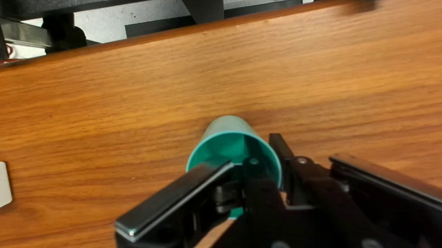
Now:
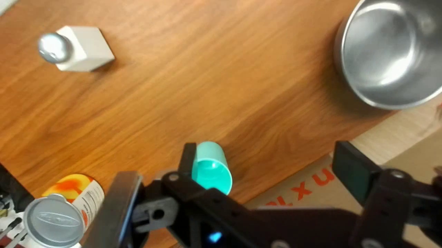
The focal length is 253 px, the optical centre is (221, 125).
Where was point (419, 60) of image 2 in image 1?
out of view
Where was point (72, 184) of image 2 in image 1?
out of view
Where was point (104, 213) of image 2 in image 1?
on the gripper
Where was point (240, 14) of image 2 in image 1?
hidden
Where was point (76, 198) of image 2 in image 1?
out of view
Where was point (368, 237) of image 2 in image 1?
on the gripper
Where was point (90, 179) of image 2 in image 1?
out of view
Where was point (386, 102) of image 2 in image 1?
out of view
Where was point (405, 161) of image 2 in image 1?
out of view
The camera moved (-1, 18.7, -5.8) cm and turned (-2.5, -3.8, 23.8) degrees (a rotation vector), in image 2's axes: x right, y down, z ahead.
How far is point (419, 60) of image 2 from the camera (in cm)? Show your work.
Same point in image 1: out of view, so can't triangulate
Depth ≈ 27.1 cm
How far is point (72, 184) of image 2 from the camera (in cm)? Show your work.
Same point in image 1: out of view, so can't triangulate
Depth ≈ 29.1 cm
